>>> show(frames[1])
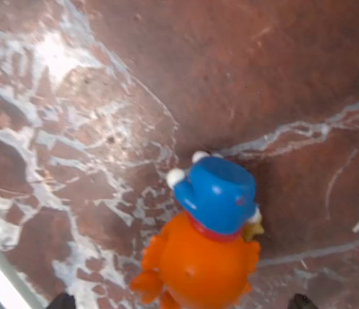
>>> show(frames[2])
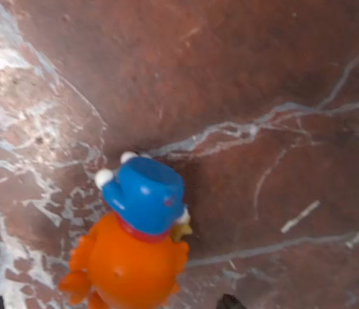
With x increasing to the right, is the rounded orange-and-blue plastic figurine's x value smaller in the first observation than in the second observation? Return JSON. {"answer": "no"}
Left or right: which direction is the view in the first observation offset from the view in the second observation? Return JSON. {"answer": "left"}
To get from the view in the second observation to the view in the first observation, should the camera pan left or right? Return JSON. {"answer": "left"}
